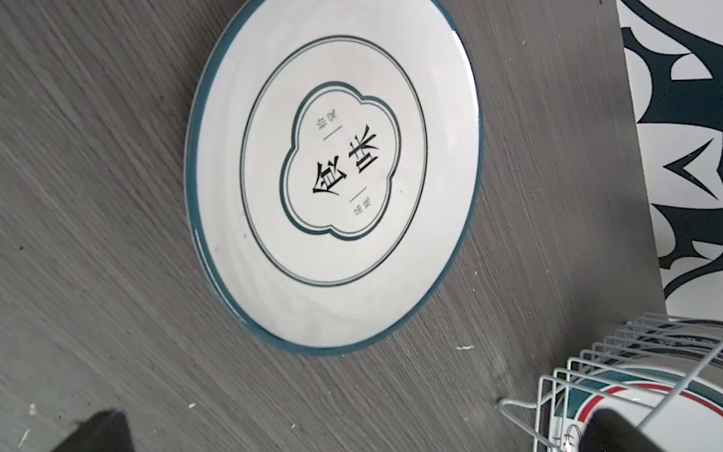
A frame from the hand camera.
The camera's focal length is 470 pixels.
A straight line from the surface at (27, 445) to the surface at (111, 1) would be 7 in long.
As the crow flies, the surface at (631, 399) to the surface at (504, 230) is 8 in.
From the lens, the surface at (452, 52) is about 11 in away.
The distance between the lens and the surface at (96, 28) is 7 in.
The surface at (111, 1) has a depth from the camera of 7 in.
